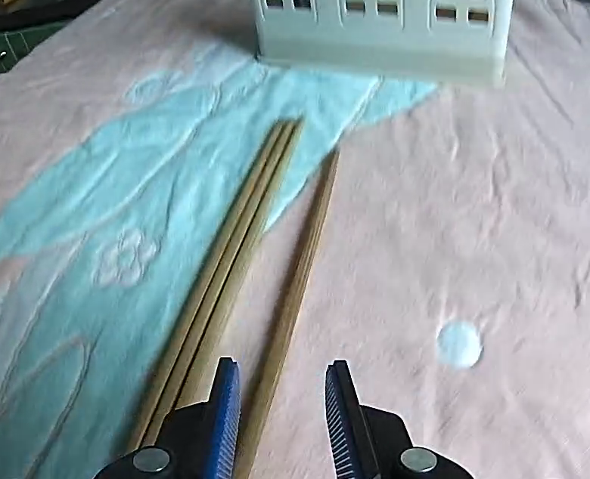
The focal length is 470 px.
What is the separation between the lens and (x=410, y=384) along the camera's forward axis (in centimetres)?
17.8

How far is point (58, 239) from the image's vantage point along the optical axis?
255mm

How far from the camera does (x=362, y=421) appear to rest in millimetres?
91

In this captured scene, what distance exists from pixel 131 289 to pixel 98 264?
0.101 feet

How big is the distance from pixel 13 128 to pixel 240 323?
304mm

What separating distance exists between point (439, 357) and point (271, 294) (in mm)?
81

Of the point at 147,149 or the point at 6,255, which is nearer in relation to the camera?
the point at 6,255

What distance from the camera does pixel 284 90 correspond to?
323 millimetres

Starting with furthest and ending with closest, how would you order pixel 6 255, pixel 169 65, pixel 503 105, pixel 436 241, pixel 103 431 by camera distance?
pixel 169 65 → pixel 503 105 → pixel 6 255 → pixel 436 241 → pixel 103 431

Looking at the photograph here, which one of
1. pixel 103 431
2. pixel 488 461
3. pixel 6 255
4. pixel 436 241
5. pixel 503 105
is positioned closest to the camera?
pixel 488 461

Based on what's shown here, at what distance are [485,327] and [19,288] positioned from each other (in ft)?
0.810

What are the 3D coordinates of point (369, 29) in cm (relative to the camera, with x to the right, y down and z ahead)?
(5.3, -14.8, 30.2)

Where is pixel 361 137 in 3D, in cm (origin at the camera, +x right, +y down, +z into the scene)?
(4.1, -6.3, 27.9)

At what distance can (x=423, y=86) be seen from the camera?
31.0 cm

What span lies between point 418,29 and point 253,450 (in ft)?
0.909

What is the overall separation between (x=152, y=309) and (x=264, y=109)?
0.531 ft

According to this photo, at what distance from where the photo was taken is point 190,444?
83 millimetres

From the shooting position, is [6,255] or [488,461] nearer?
[488,461]

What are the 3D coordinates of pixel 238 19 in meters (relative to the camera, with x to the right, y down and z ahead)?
(-0.054, -0.221, 0.427)

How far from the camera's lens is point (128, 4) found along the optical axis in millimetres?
522

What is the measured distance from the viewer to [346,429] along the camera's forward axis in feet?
0.297

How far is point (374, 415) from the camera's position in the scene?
9.3 cm

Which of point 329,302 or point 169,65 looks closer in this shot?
point 329,302
